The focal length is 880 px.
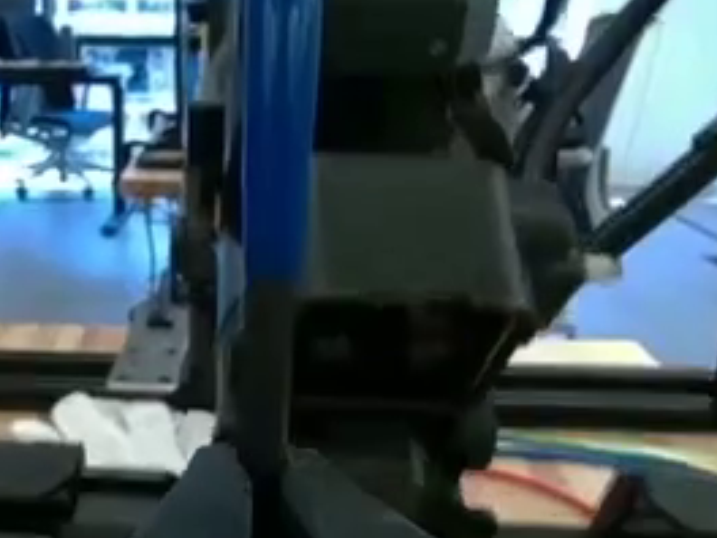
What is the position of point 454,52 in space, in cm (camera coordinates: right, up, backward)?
(2.1, 4.9, -21.6)

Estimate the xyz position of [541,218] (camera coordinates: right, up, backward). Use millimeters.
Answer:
(34, 9, -180)

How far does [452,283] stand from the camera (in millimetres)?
164

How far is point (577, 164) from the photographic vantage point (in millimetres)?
2252

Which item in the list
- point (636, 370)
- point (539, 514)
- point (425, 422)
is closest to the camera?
point (425, 422)

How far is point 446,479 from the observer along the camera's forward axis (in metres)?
0.197

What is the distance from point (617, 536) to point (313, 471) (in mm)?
111

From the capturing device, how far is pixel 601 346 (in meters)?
0.823

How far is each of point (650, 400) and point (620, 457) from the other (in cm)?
7.9

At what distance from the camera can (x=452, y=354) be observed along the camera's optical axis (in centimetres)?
17.9

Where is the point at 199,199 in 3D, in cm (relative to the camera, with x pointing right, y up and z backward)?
(-5.4, 2.3, -29.3)

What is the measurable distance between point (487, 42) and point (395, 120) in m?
0.028

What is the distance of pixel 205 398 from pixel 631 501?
48.1cm

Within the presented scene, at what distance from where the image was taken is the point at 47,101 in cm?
441.0

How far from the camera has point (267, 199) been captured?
0.323 ft

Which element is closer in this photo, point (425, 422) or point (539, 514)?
point (425, 422)

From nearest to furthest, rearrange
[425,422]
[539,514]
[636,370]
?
1. [425,422]
2. [539,514]
3. [636,370]

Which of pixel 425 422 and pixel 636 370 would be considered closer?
pixel 425 422

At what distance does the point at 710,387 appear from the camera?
71.2 cm

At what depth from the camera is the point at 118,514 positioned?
0.163m

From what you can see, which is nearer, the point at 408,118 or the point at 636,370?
the point at 408,118

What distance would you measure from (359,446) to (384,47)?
0.294 feet
